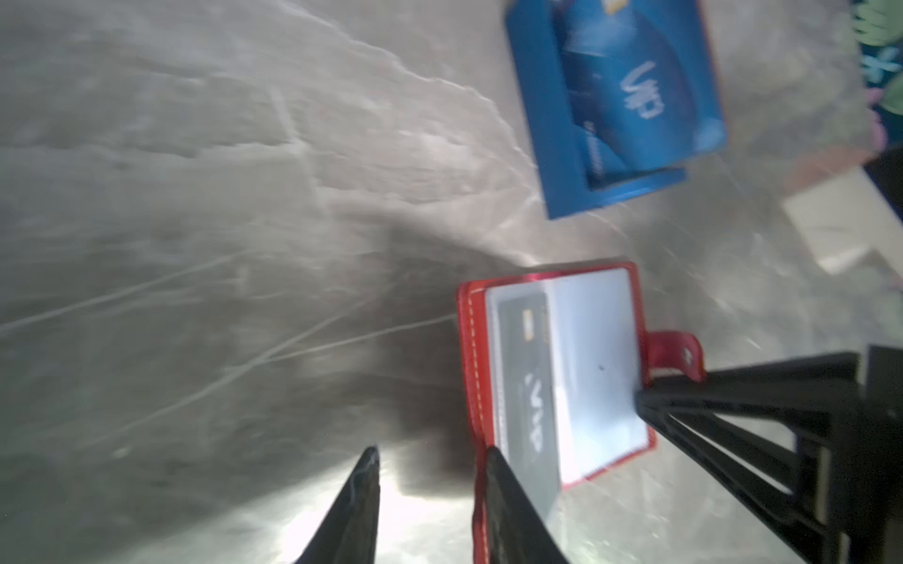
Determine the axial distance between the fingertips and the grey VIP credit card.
About 37 mm, forward only.
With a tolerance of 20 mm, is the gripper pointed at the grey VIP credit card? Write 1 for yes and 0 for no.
0
